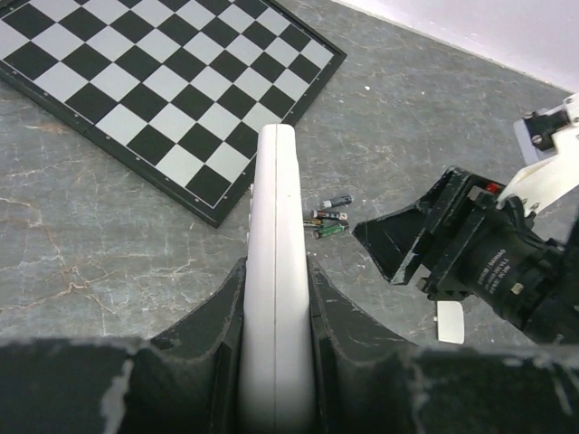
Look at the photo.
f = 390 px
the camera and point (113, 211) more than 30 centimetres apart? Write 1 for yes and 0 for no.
1
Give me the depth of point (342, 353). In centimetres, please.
6.4 centimetres
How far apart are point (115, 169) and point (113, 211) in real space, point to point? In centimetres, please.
4.5 centimetres
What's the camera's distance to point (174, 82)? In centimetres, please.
42.6 centimetres
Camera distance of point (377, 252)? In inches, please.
13.2 inches
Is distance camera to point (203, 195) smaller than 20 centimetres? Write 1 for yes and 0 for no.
0
